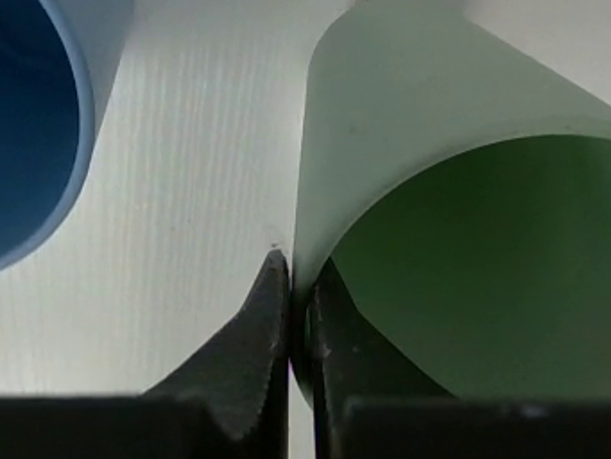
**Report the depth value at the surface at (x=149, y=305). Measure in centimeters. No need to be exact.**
31

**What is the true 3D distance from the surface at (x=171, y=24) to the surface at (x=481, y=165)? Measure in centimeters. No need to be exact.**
12

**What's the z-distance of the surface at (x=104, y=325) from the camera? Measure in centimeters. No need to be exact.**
32

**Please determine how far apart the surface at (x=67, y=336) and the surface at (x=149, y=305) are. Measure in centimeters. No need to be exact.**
4

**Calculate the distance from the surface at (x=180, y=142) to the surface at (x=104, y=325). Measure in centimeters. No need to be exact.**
10

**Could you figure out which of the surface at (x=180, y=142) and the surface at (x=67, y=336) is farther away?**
surface at (x=67, y=336)

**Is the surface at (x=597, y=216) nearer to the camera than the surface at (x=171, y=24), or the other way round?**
surface at (x=597, y=216)

